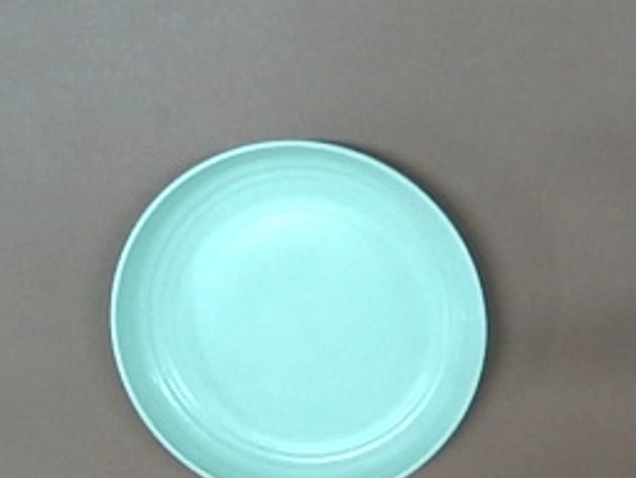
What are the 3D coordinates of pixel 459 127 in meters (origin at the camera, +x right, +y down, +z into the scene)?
(0.075, -0.057, 0.509)

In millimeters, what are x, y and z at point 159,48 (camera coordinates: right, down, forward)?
(-80, -96, 522)

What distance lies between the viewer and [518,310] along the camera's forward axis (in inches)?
20.48

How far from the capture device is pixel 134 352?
0.53 m

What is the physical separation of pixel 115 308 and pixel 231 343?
2.56 inches

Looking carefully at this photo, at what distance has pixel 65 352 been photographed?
55.6 centimetres

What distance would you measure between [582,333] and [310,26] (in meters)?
0.22

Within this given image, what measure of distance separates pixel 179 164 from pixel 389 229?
118 mm

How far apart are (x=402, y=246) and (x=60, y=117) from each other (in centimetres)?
19.3

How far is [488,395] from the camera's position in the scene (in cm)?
53.0

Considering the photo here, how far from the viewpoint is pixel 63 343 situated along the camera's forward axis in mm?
555

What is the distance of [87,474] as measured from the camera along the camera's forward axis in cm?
56.7

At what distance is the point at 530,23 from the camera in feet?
1.63

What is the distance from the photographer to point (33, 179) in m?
0.54

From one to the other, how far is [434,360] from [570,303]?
0.08 metres

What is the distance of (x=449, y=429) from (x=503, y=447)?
4.6 cm

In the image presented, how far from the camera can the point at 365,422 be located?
53.3 centimetres

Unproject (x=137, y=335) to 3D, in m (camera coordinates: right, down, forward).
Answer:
(-0.097, 0.054, 0.532)
